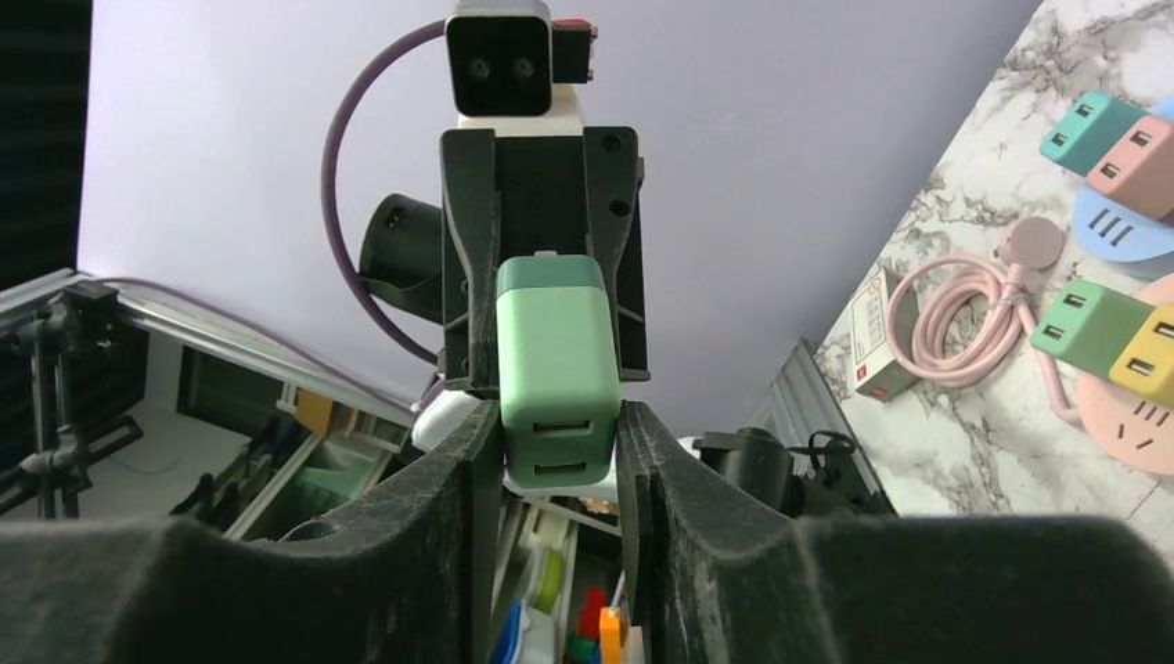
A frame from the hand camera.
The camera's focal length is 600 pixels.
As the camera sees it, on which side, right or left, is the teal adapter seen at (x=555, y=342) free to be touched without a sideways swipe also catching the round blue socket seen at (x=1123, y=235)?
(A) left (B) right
A
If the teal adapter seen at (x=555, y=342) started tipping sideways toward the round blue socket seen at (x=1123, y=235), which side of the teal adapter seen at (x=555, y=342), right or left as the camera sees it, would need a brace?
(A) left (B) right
B
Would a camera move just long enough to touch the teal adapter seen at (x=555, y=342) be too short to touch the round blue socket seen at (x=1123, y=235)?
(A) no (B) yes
B
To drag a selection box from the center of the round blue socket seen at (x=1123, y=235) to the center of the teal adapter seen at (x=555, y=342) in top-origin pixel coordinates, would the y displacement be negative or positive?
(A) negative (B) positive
B
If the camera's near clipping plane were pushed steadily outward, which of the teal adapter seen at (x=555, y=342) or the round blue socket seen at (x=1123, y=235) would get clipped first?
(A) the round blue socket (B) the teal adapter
B
